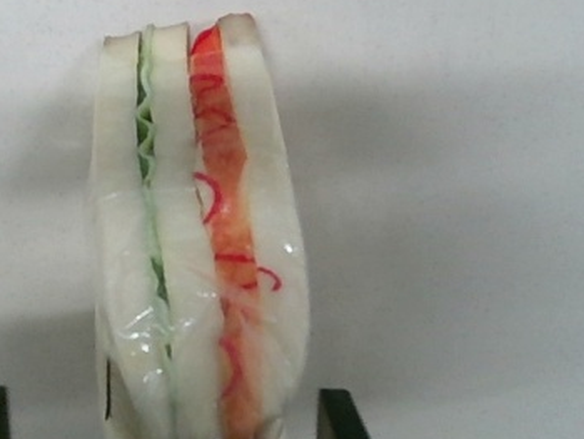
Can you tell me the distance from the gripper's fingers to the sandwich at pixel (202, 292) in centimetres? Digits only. 3.5
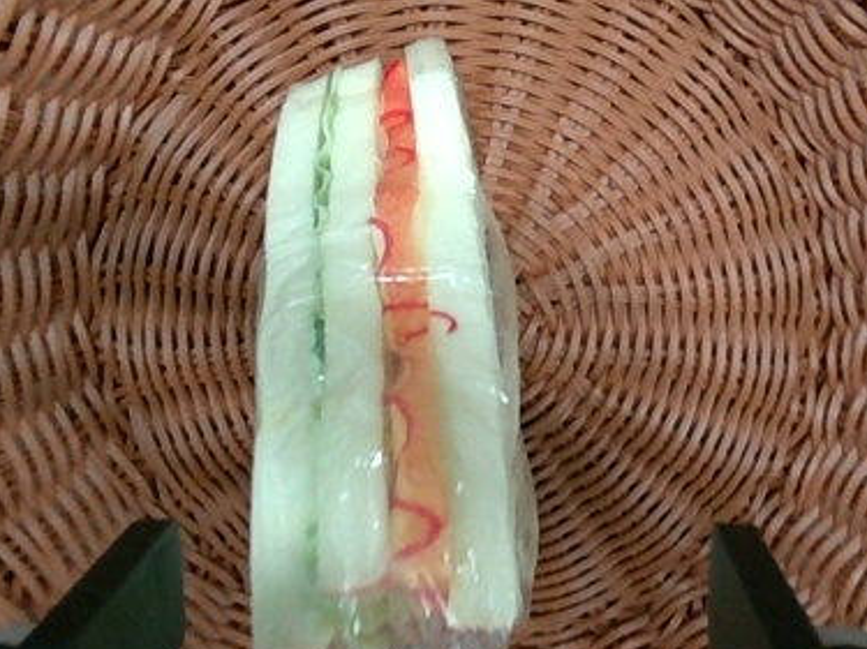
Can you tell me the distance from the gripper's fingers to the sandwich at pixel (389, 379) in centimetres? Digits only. 3.2
